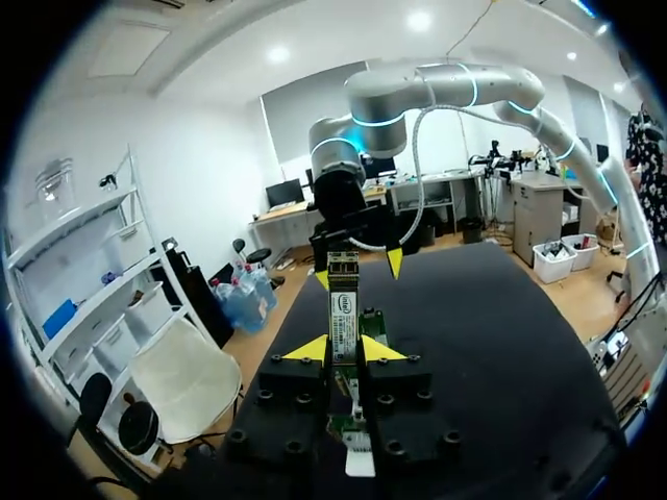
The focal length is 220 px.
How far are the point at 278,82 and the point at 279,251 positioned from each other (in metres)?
2.65

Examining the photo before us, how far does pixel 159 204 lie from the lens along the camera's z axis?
149.0 cm

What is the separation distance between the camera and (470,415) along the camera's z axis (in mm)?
218

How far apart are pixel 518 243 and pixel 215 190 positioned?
336.7cm

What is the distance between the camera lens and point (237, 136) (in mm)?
2587

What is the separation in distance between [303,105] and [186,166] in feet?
6.09

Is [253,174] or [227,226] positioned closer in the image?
[227,226]

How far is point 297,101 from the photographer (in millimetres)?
2606

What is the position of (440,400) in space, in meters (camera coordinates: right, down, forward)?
(0.151, 0.229, 0.264)

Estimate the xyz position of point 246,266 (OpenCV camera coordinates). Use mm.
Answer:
(-924, 108, 1945)

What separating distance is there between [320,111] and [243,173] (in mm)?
1404

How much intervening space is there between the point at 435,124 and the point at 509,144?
1129 millimetres

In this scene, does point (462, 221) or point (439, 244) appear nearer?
point (462, 221)

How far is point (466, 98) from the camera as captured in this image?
0.28m

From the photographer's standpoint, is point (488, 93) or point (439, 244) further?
point (439, 244)

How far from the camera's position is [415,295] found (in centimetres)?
53.3

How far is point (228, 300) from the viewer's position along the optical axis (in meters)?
1.71

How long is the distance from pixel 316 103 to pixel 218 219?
2.08m

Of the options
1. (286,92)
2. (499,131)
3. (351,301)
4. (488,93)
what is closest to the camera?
(351,301)

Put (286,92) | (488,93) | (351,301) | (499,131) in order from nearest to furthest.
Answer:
(351,301), (488,93), (499,131), (286,92)

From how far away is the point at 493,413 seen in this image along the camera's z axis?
202 millimetres

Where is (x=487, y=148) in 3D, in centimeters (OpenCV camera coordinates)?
(197.4, -146.4, 227.9)

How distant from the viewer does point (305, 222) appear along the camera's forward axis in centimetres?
336.4
